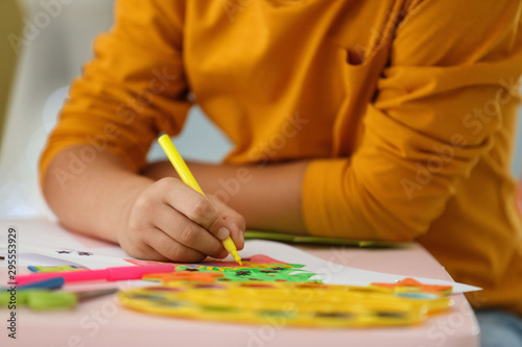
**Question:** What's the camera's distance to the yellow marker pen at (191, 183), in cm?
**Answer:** 76.3 cm.

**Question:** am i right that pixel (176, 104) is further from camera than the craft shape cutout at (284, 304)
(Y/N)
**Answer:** Y.

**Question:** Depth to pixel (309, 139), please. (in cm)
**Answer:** 95.9 cm.

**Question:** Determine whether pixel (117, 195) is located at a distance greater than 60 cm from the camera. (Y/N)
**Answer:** Y.

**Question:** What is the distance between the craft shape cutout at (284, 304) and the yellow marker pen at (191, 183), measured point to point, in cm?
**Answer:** 21.6 cm.

